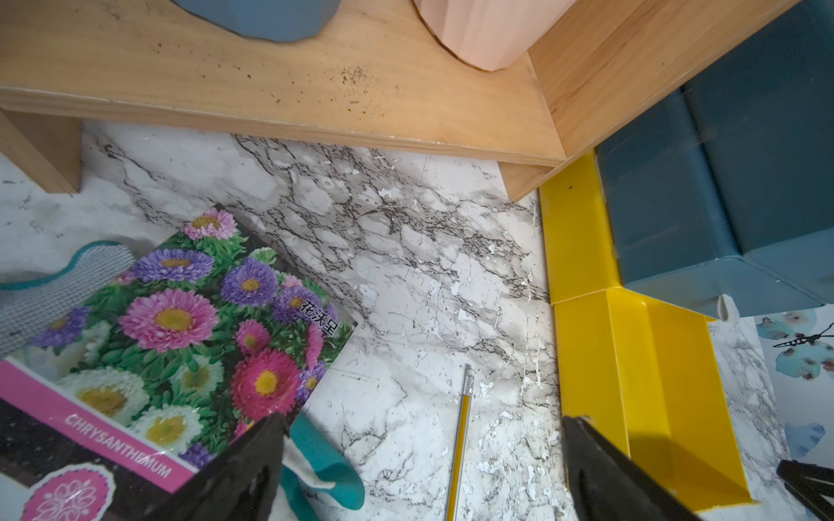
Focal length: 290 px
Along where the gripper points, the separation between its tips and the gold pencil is 5 inches.
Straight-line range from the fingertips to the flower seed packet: 5 inches.
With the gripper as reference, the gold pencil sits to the right.
